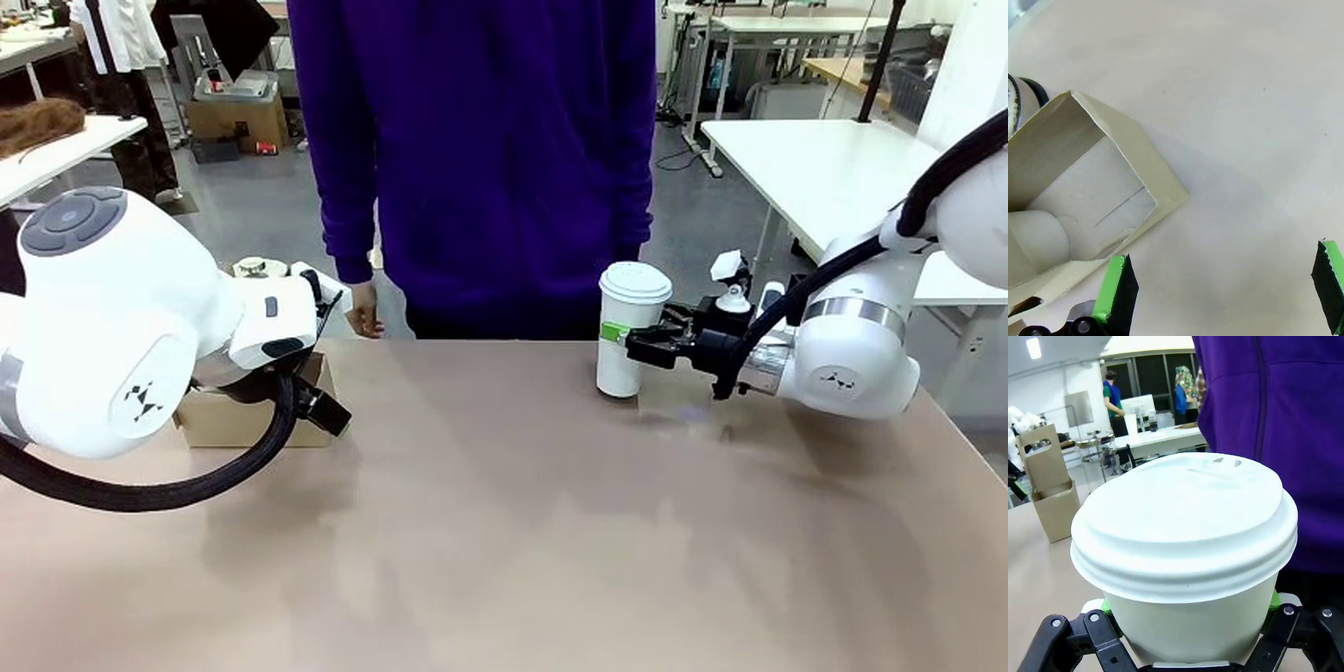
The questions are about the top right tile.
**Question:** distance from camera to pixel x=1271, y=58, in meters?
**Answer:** Looks like 0.238 m.

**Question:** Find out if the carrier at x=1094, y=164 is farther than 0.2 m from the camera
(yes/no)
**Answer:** yes

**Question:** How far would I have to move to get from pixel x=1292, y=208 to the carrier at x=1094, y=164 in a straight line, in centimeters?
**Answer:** Somewhere around 16.9 cm.

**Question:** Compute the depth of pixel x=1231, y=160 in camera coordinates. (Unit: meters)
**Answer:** Its depth is about 0.241 m.

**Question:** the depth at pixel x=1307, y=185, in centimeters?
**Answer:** I'd say 22.5 cm.

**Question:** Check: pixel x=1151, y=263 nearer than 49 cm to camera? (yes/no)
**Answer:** yes

